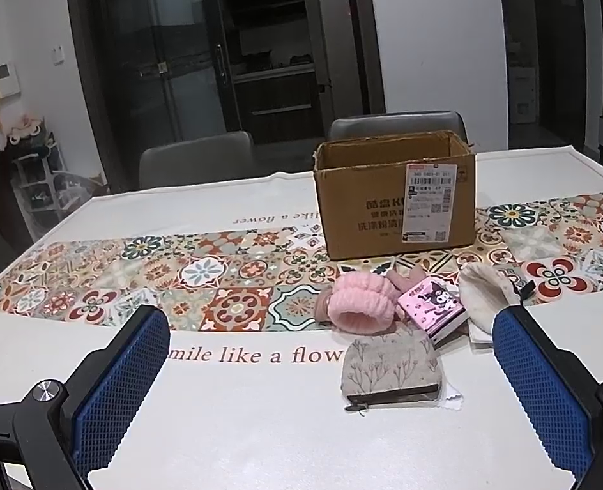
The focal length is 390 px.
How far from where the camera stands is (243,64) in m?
3.731

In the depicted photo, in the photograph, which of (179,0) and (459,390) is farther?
(179,0)

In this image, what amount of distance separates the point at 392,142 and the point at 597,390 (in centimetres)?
62.3

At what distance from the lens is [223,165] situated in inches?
41.74

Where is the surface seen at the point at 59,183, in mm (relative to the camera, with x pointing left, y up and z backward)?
(1381, 306, -1912)

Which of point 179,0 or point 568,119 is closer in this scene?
point 179,0

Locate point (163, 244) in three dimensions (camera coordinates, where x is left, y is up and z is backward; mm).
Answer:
(281, -4, -766)

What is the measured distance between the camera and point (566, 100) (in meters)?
2.619

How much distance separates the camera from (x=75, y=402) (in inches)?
2.86

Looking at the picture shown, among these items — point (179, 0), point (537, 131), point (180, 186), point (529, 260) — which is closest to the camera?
point (529, 260)

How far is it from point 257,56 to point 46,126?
241.9 centimetres

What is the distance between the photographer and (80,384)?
0.078 m

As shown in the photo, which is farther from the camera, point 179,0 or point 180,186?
point 179,0

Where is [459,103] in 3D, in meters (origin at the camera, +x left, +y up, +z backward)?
(-0.709, 0.627, -1.580)

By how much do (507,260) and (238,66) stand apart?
12.569 feet

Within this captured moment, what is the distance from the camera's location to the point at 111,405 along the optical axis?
0.267ft

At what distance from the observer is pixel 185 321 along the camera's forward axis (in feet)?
1.781

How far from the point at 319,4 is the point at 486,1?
0.799 metres

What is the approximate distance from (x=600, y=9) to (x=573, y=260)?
2574mm

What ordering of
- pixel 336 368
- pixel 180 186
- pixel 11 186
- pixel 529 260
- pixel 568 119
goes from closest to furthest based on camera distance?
pixel 336 368 → pixel 529 260 → pixel 180 186 → pixel 11 186 → pixel 568 119

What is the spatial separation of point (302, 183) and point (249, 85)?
298.0 cm

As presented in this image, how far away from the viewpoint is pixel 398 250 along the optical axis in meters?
0.591

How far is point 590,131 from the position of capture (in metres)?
2.317
